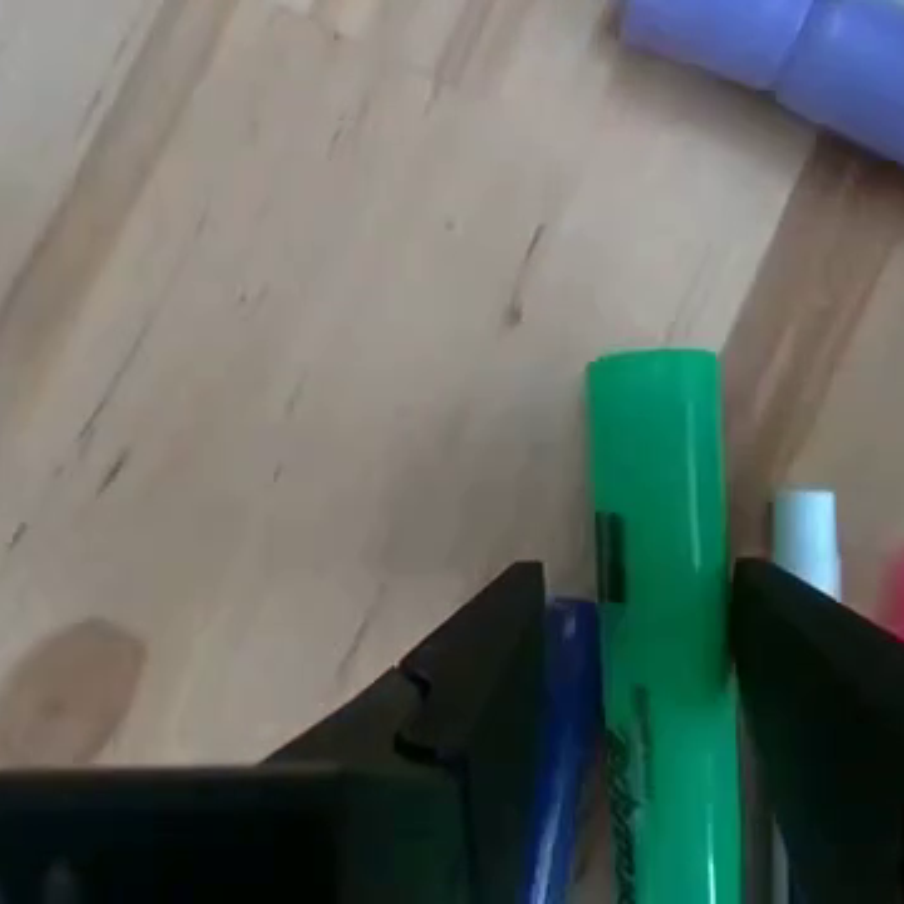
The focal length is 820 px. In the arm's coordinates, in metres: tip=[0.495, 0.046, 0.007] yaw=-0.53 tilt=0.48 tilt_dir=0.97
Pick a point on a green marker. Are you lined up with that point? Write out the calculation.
Green marker: pixel (651, 387)
Where the gripper would land: (651, 593)
Gap right in the picture ≈ -0.002 m
Gap up in the picture ≈ 0.024 m
Picture right, in the arm's axes = (cos(yaw), sin(yaw)) = (cos(-0.53), sin(-0.53)) = (0.863, -0.506)
Picture up, in the arm's axes = (-sin(yaw), cos(yaw)) = (0.506, 0.863)
Move = gap right × picture right + gap up × picture up = -0.002 × (0.863, -0.506) + 0.024 × (0.506, 0.863) = (0.010, 0.022) m
New position = tip + move = (0.495, 0.046) + (0.010, 0.022) = (0.505, 0.068) m
Length of the move = √(0.010² + 0.022²) = 0.024 m
Lined up (within 0.02 m)? 0.024 ≥ 0.02, so no
